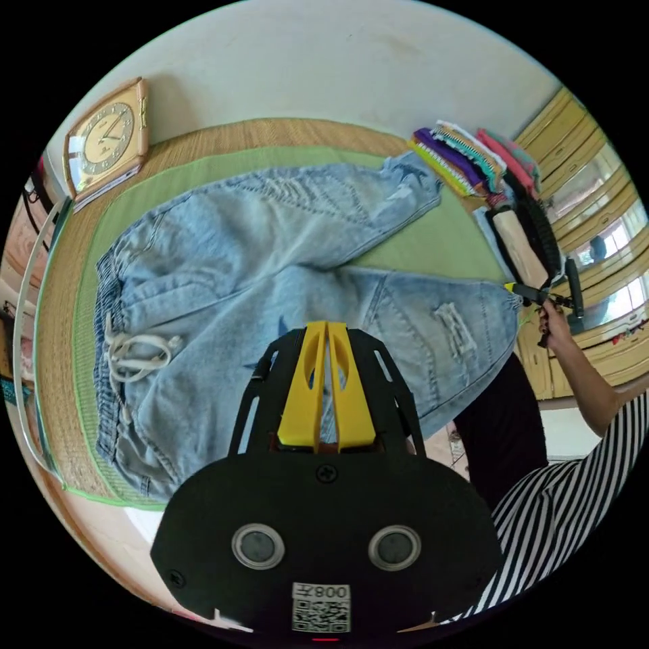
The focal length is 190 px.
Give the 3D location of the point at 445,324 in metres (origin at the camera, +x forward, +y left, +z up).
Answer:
(0.345, -0.238, 0.014)

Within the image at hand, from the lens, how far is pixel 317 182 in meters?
0.359

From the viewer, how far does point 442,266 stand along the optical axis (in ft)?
1.290

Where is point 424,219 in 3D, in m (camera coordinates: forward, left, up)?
(0.432, -0.267, 0.311)

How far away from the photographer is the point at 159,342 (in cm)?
19.7

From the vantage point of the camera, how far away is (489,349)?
0.364 m

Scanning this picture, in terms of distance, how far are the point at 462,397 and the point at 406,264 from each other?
0.289 m

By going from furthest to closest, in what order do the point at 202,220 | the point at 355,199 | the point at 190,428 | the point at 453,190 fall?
the point at 453,190, the point at 355,199, the point at 202,220, the point at 190,428

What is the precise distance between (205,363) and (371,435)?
0.228 metres

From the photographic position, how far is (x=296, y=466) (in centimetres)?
4.9

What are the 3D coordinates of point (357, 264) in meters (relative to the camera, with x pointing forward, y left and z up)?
(0.325, -0.052, 0.120)

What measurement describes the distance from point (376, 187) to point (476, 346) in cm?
46.7

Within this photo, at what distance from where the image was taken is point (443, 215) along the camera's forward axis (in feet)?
1.553

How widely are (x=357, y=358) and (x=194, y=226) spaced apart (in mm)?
369

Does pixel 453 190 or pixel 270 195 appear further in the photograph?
pixel 453 190

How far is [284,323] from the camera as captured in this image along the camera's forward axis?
0.231 m

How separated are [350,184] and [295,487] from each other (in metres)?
0.536

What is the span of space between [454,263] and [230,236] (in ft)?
1.675

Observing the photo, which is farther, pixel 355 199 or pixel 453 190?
pixel 453 190

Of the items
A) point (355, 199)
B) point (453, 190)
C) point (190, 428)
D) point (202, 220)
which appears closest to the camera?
point (190, 428)

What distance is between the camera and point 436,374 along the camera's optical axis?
0.309 metres

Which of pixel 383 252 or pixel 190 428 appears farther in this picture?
pixel 383 252

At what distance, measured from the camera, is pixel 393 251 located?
1.181ft
